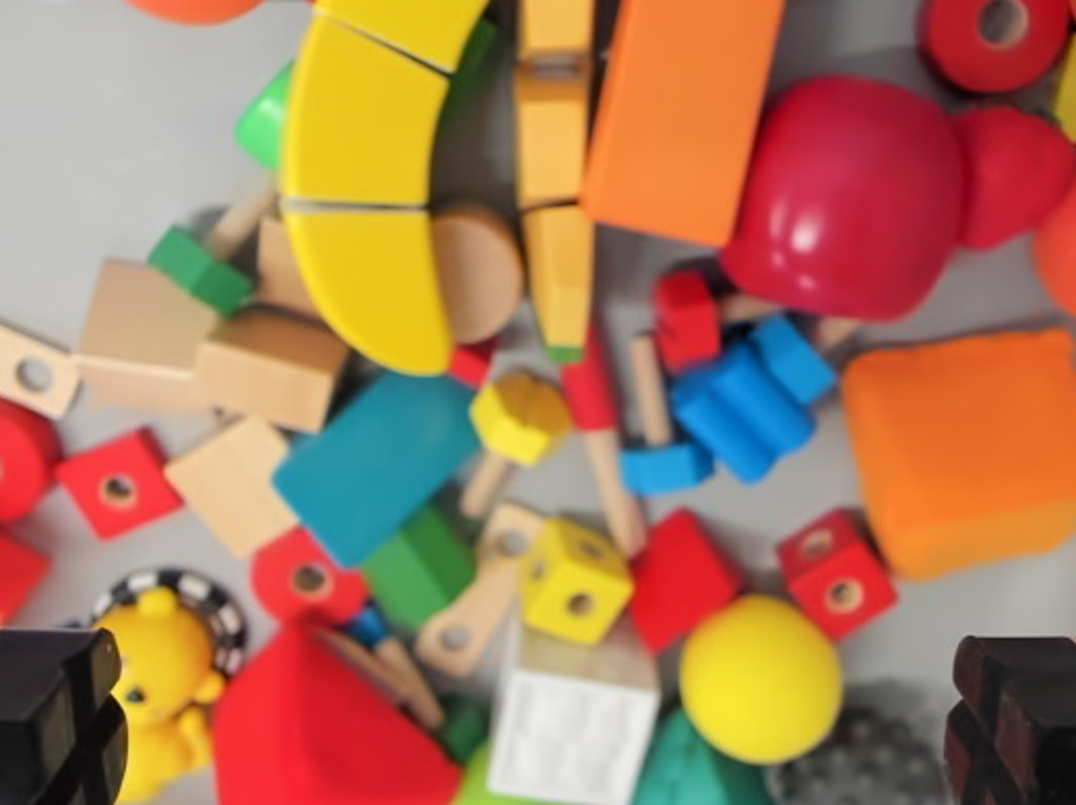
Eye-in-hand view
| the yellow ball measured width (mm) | 62 |
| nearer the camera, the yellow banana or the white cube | yellow banana |
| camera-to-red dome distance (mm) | 310 |
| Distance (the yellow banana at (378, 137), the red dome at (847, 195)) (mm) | 138 |
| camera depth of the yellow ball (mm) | 383 |
